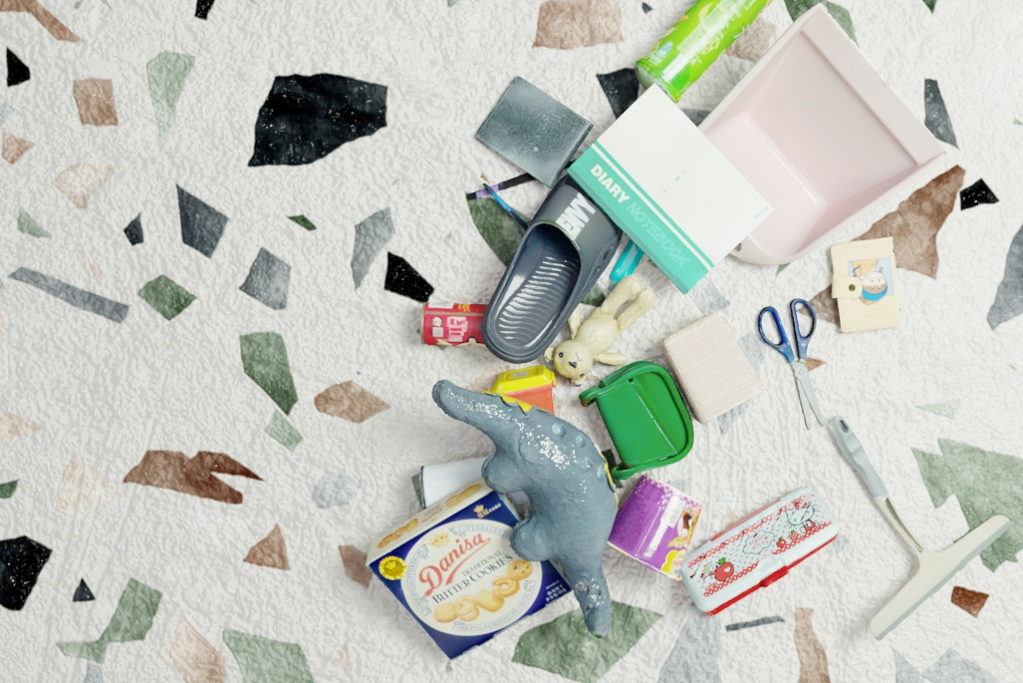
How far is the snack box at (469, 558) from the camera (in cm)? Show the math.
Opposite edges: (423, 509), (511, 626)
Physical size ≈ 17.7 cm
Size in the image = √((511 - 423)² + (626 - 509)²) = 146 px
Focal length ≈ 910 px
Depth = focal length · physical size / size in the image = 910 · 17.7 / 146 = 110.3 cm
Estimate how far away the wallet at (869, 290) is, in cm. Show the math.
Opposite edges: (860, 240), (868, 331)
Physical size ≈ 11.6 cm
Size in the image = √((868 - 860)² + (331 - 240)²) = 91 px
Depth = focal length · physical size / size in the image = 910 · 11.6 / 91 = 116.0 cm
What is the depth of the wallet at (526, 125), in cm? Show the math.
Opposite edges: (493, 106), (572, 159)
Physical size ≈ 11.8 cm
Size in the image = √((572 - 493)² + (159 - 106)²) = 95 px
Depth = focal length · physical size / size in the image = 910 · 11.8 / 95 = 113.0 cm
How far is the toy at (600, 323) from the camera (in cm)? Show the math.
Opposite edges: (552, 365), (655, 295)
Physical size ≈ 15.3 cm
Size in the image = √((655 - 552)² + (365 - 295)²) = 125 px
Depth = focal length · physical size / size in the image = 910 · 15.3 / 125 = 111.4 cm
